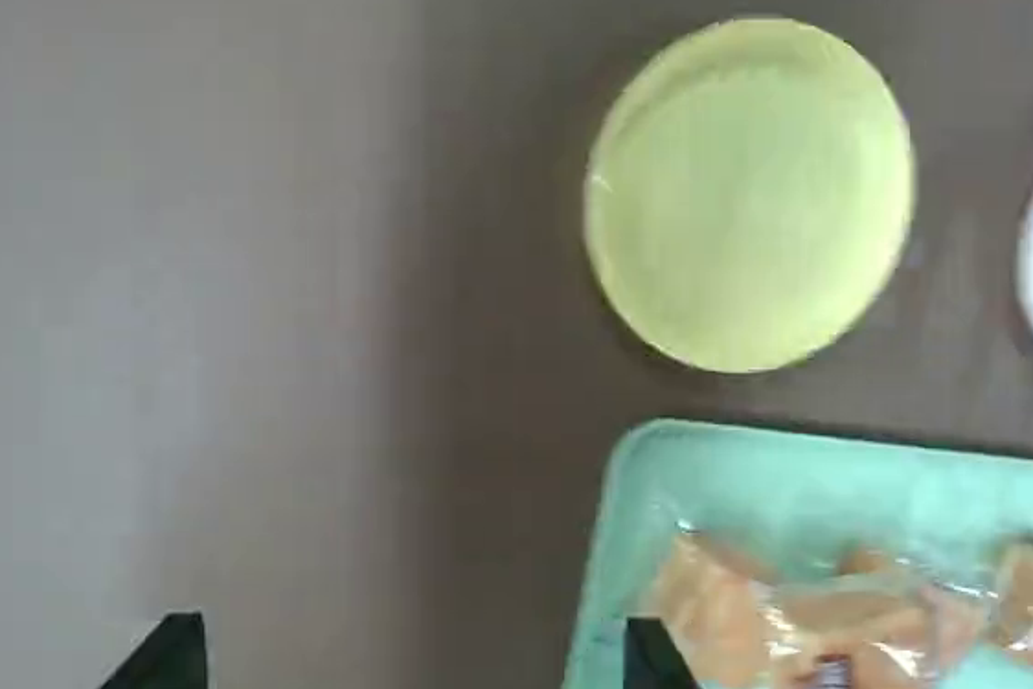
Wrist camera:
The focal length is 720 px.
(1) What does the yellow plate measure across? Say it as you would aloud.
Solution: eighteen centimetres
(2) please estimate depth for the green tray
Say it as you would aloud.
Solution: forty-five centimetres
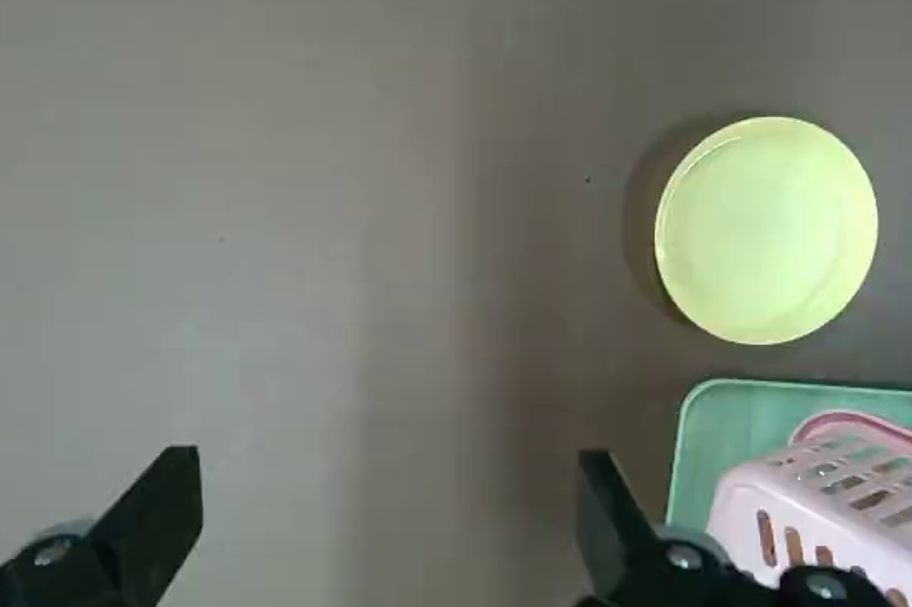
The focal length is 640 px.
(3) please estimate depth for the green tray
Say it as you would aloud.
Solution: fifty-four centimetres
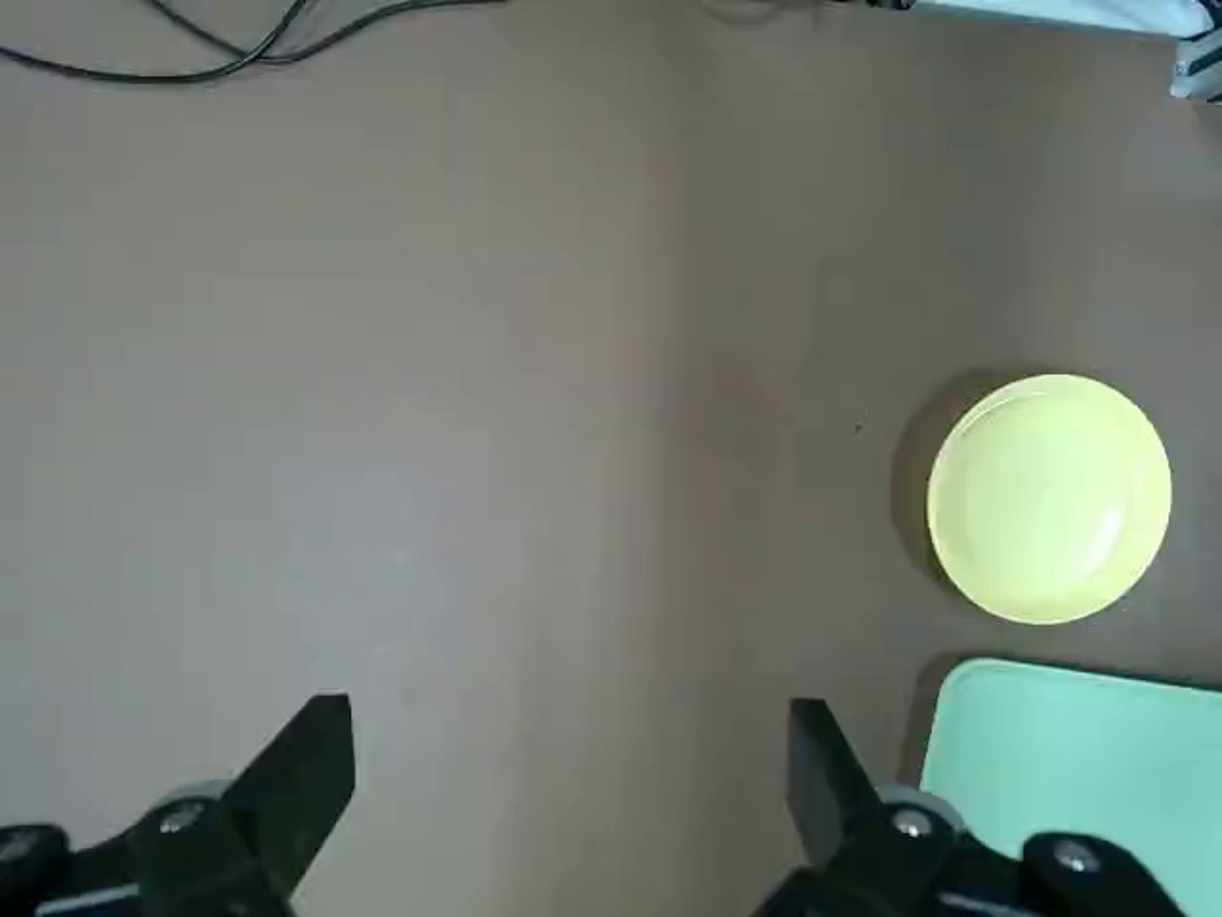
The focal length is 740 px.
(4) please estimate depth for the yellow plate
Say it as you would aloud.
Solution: fifty-five centimetres
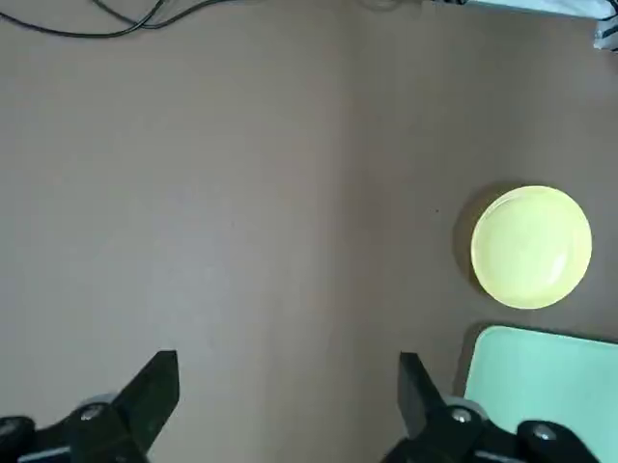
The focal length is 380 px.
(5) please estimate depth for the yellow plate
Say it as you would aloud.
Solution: fifty-seven centimetres
